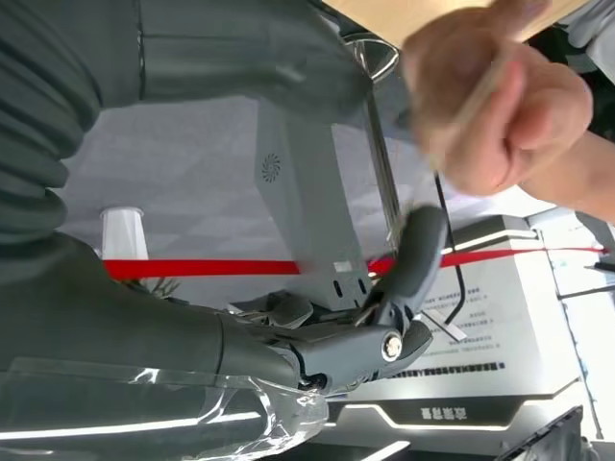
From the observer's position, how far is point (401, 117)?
8.193 ft

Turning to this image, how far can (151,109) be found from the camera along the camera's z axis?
1977 mm

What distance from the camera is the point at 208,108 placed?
2031 mm

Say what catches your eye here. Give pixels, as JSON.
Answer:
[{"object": "blurred card", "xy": [461, 106]}]

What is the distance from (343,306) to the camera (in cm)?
121.9
